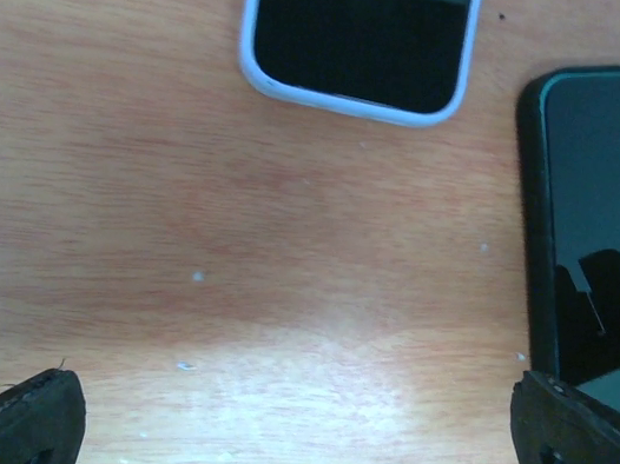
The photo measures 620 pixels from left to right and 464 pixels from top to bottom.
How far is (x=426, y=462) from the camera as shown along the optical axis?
17.2 cm

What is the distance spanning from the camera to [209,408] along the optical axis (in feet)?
0.490

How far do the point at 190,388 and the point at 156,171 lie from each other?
70 millimetres

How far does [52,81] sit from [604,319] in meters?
0.208

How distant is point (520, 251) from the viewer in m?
0.179

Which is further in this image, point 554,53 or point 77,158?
point 554,53

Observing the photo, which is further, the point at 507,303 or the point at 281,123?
the point at 507,303

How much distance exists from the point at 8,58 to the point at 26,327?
0.259 ft

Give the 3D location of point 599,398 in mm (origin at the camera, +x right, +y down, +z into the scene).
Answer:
(111, 64, 179)

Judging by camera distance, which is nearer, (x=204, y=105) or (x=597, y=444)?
(x=597, y=444)

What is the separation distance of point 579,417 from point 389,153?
10.6 centimetres

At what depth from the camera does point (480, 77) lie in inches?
6.75

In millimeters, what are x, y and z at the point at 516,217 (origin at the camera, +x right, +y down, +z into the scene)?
(79, -6, 178)

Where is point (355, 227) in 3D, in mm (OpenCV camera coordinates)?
(16, -1, 161)

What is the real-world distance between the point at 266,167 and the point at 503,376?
0.121 metres

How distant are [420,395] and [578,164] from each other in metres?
0.103

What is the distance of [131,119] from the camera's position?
0.139 metres

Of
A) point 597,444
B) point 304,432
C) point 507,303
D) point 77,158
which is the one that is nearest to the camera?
point 597,444

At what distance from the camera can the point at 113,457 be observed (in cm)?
14.2

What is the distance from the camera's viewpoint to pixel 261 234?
15.2 cm

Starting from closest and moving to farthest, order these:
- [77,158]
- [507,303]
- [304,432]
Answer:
[77,158] < [304,432] < [507,303]

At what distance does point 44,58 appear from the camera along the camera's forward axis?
132mm

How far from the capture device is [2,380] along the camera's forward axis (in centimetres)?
13.2
